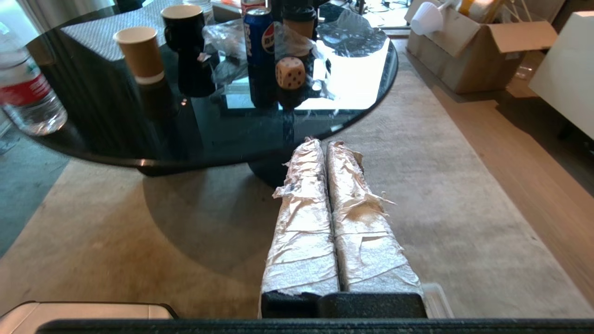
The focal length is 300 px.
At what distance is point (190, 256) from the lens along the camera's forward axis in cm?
85.9

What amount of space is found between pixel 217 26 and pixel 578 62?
4.238 feet

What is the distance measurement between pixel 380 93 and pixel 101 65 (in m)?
0.634

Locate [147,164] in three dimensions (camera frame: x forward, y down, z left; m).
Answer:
(0.466, -0.007, 0.233)

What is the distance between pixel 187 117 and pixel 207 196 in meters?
0.481

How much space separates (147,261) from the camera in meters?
0.825

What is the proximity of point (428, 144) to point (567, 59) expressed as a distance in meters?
0.619

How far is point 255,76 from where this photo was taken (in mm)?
672

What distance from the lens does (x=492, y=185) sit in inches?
40.43

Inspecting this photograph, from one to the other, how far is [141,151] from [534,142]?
1.413m

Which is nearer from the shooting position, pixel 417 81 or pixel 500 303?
pixel 500 303

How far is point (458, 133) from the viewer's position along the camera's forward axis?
3.996 feet

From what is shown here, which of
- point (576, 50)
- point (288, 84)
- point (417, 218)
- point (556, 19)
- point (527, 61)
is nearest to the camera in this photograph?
point (288, 84)

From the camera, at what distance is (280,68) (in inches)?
24.00

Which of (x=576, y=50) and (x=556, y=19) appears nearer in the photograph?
(x=576, y=50)

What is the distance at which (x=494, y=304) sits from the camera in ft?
2.375

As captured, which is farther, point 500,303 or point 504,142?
point 504,142

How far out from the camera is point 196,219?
3.068ft

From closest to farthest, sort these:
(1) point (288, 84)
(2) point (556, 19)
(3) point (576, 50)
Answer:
(1) point (288, 84)
(3) point (576, 50)
(2) point (556, 19)

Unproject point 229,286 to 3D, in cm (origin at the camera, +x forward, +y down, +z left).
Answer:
(79.2, 31.2, 17.9)

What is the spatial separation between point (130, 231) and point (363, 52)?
834mm

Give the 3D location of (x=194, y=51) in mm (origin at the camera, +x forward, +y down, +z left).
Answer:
(706, -280, 243)

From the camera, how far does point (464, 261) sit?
2.637ft
